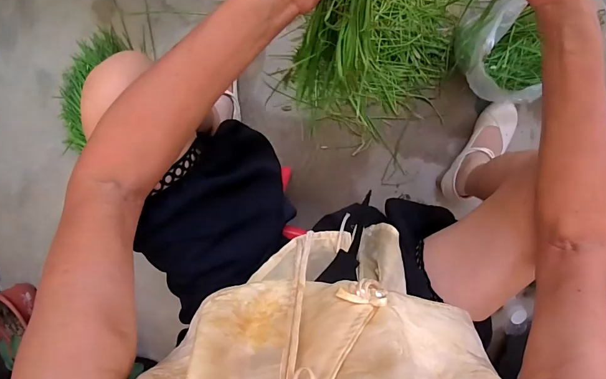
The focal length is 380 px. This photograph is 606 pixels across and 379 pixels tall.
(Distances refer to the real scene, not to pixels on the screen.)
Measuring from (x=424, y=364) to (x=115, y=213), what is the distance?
264mm

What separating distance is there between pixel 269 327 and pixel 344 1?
0.908ft

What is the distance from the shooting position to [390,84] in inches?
29.29

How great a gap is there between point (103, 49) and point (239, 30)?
2.191 feet

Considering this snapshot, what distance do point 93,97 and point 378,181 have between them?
634 mm

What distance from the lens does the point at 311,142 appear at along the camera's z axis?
0.799 m

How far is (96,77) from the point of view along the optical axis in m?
0.330

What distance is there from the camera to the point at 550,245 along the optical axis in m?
0.303

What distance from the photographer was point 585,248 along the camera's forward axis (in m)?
0.270

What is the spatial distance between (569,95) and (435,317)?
220 mm

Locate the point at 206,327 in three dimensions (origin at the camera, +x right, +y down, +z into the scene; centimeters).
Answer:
(-6.6, 8.8, 23.5)

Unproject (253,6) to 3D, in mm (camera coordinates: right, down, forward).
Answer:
(-41, -137, 265)

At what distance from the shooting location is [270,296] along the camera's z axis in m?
0.304

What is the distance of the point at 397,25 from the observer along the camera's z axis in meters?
0.693

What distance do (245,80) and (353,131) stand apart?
25.0cm

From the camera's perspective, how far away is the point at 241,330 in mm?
258

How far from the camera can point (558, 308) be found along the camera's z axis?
0.797 ft

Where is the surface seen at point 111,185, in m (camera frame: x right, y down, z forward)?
(-0.164, -0.005, 0.297)
